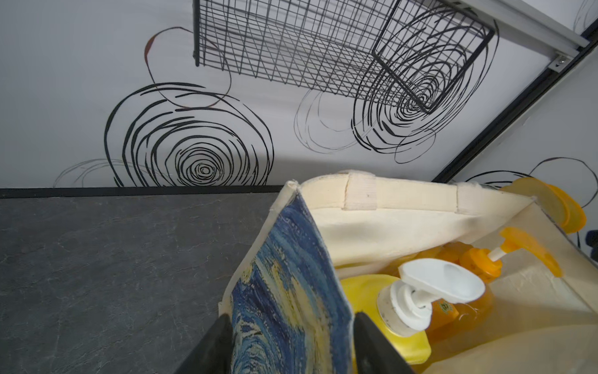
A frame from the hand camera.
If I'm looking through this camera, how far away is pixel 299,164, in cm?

56.1 centimeters

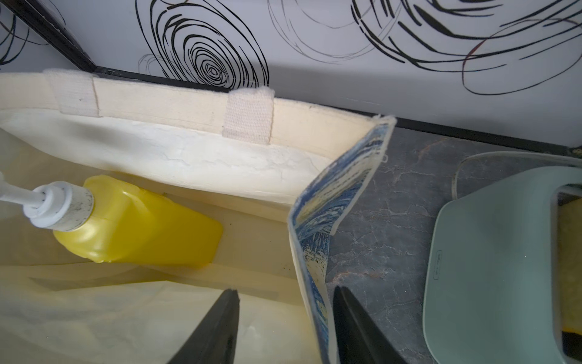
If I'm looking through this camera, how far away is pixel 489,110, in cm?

36.4 centimeters

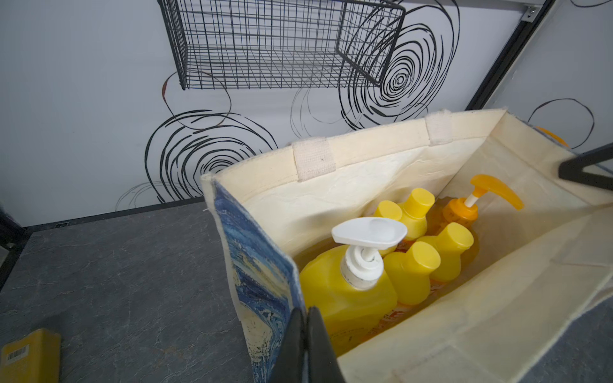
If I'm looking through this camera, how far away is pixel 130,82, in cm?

37.2 centimeters

